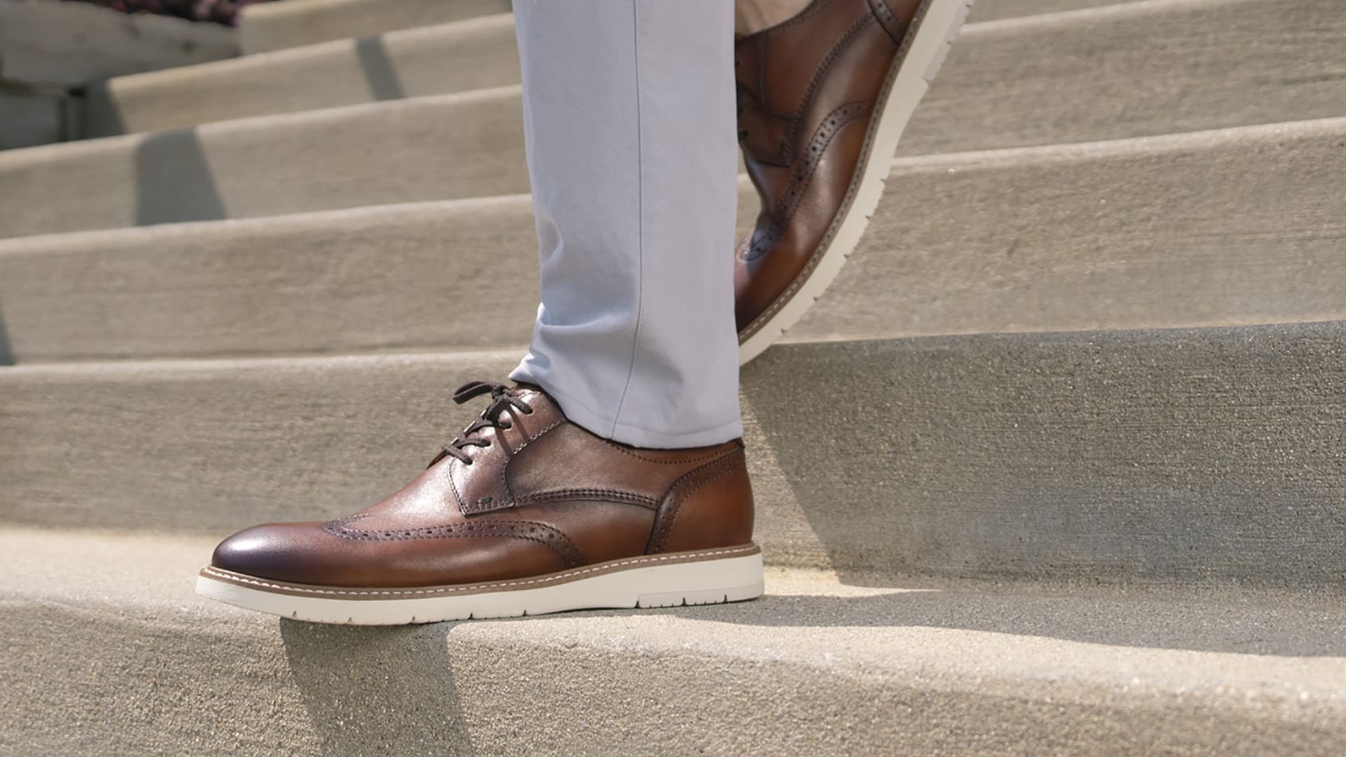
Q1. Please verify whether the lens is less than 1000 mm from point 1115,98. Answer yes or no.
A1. No.

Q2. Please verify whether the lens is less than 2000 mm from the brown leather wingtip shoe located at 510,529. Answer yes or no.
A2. Yes.

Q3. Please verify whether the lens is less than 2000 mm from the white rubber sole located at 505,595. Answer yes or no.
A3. Yes.

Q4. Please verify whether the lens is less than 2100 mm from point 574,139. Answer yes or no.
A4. Yes.

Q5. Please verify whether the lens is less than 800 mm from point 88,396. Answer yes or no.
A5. No.

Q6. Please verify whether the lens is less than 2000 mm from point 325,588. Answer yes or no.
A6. Yes.

